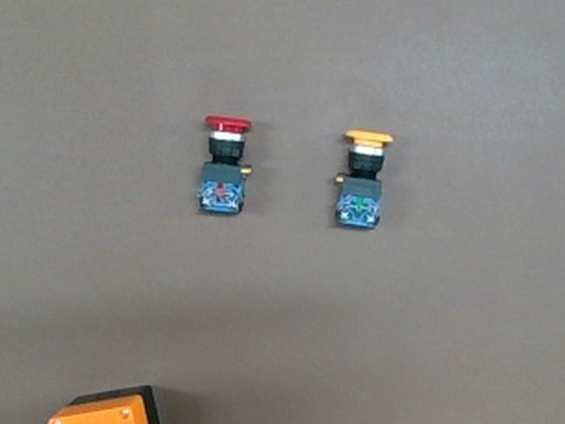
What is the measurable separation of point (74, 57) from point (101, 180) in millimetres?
104

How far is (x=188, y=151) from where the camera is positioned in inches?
24.42

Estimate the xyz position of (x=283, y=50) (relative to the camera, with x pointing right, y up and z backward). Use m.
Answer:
(0.002, 0.132, -0.608)

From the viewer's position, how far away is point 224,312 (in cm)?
62.7

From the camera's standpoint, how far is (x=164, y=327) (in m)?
0.633

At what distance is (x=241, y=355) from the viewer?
628 millimetres

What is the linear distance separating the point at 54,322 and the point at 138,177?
0.500 feet

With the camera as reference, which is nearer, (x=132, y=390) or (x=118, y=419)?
(x=118, y=419)

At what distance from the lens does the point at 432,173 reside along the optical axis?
0.604 metres

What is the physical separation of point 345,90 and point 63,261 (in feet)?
0.942

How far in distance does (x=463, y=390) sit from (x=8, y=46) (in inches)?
19.29

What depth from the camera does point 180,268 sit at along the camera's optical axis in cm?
62.8

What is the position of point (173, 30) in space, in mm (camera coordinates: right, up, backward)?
(-89, 149, -615)

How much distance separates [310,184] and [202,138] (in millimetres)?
99

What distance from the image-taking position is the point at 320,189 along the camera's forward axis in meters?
0.613

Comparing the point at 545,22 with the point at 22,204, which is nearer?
the point at 545,22

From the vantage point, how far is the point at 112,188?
2.062ft

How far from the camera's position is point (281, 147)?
61.4cm

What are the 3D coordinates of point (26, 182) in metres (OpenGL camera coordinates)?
(-0.221, 0.024, -0.636)

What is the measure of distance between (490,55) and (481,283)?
0.190 meters
